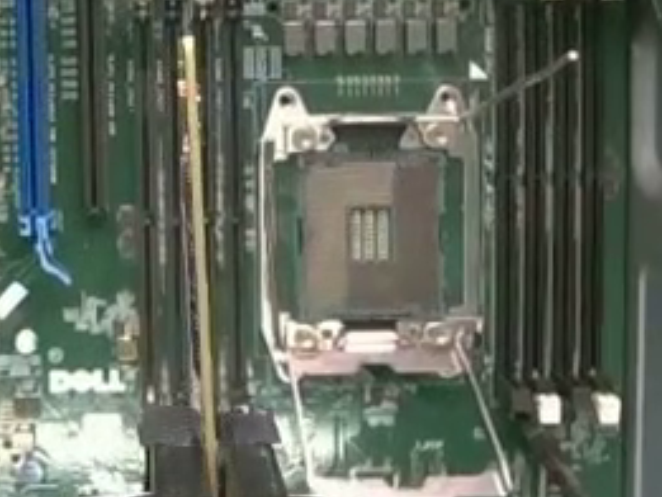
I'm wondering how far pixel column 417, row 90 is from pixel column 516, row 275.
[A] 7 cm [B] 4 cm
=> A
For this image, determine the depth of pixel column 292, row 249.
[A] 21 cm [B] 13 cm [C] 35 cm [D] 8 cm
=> C
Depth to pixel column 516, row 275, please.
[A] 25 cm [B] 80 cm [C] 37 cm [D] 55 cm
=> C
